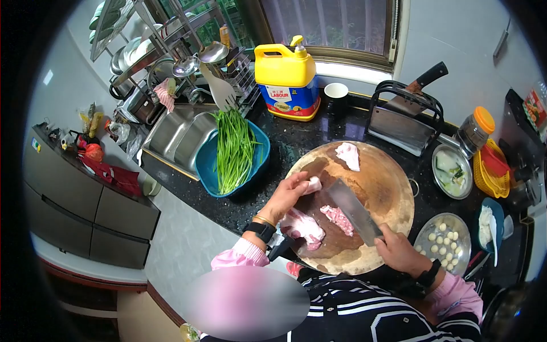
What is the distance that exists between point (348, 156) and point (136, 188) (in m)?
2.060

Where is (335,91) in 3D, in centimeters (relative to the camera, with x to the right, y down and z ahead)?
(14.3, -25.1, 52.1)

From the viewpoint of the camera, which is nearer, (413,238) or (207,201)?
(413,238)

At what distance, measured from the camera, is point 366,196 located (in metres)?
0.442

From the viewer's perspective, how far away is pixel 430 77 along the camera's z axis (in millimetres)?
263

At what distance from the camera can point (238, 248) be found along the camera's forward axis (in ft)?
0.989

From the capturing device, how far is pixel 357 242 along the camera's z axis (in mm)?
396

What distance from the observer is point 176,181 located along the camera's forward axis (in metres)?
0.660

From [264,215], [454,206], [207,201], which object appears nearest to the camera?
[264,215]

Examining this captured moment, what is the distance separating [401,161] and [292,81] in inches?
17.37

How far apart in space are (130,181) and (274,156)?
1.768m

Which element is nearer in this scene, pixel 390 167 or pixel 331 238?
pixel 331 238

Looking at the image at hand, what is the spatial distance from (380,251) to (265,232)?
0.778 feet

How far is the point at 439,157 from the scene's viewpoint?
1.371 ft

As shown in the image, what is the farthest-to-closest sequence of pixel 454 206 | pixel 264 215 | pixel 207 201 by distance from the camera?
pixel 207 201 > pixel 454 206 > pixel 264 215

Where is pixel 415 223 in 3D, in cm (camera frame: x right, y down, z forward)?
(37.0, 16.1, 40.8)

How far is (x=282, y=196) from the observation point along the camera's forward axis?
36.1cm

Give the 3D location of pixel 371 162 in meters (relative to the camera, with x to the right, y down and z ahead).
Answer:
(0.236, -0.019, 0.478)

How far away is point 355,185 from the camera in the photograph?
1.518 ft

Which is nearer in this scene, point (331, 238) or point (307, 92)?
point (331, 238)

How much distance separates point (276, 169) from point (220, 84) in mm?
347

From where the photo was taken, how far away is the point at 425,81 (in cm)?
28.2

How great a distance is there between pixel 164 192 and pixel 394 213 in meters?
2.224
